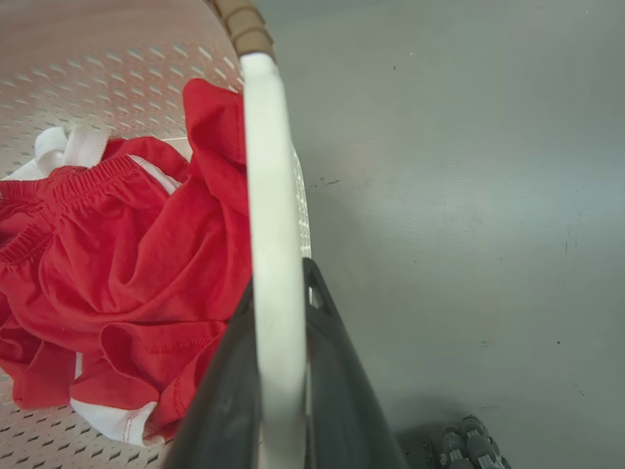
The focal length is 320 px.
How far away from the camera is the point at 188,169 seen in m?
0.213

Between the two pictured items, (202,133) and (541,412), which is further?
(541,412)

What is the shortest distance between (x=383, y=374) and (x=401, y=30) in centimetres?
22.7

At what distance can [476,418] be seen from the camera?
7.46 inches

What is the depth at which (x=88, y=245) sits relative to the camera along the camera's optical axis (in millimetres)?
182

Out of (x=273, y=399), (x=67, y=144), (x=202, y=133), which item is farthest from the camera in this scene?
(x=67, y=144)

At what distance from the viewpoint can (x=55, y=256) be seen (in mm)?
191

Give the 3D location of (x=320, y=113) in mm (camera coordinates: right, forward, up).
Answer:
(5, 229, 84)

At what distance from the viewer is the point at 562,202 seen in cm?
19.3

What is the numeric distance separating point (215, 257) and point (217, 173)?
0.049 m

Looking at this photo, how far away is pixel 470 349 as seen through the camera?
197 millimetres

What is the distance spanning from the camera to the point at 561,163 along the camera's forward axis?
19.5cm

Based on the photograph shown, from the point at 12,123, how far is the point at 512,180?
32.2cm

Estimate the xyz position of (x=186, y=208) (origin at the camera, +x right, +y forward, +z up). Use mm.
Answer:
(-74, 187, 15)

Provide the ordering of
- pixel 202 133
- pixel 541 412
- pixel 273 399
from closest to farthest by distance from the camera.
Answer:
pixel 273 399 → pixel 202 133 → pixel 541 412

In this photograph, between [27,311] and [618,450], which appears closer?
[618,450]

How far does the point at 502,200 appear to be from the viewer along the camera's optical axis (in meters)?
0.201

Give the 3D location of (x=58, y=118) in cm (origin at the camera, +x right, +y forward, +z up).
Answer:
(-16.8, 20.8, 7.7)

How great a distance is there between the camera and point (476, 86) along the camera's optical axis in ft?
0.682

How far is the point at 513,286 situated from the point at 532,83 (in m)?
0.122

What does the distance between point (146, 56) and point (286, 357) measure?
16.2cm

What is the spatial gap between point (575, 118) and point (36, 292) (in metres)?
0.363

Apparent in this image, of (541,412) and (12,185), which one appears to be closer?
(541,412)
